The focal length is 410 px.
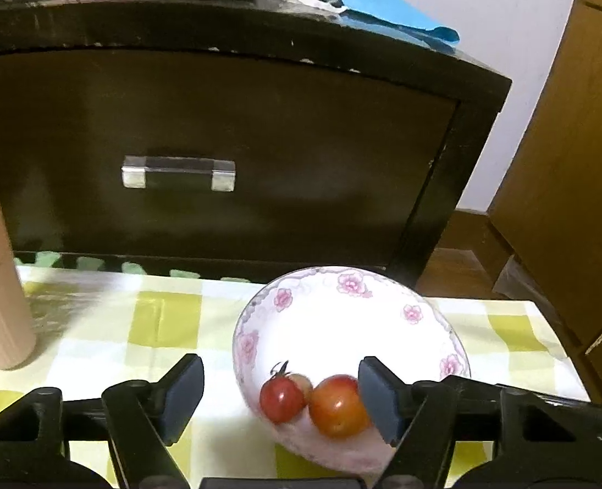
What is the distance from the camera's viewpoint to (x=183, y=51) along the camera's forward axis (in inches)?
10.57

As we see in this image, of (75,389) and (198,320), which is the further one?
(198,320)

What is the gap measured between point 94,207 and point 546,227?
2.794 feet

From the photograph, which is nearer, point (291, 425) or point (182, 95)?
point (291, 425)

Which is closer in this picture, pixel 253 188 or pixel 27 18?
pixel 27 18

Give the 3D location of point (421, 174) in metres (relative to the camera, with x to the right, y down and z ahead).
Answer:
(0.116, -0.068, 0.381)

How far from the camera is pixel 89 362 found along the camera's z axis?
0.898 feet

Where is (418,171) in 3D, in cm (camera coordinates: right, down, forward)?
(11.2, -7.1, 37.8)

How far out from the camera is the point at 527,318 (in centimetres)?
39.8

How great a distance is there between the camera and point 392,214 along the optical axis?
40.6 cm

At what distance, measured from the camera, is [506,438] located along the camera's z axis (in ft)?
0.23

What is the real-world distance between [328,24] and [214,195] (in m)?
0.17

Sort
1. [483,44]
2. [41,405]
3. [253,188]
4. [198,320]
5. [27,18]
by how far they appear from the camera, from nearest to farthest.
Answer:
1. [41,405]
2. [27,18]
3. [198,320]
4. [253,188]
5. [483,44]

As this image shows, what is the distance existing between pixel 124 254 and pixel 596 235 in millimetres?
798

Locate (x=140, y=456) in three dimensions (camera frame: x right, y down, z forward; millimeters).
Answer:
(-29, 39, 64)

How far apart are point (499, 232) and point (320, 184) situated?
0.74 meters

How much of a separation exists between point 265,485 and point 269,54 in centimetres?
28.8

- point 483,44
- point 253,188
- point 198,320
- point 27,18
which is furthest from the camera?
point 483,44

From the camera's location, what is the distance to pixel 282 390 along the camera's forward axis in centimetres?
24.6

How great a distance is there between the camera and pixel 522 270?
2.796ft

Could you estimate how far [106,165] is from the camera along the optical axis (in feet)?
1.03

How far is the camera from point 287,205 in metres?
0.38

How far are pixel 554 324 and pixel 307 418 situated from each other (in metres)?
0.72
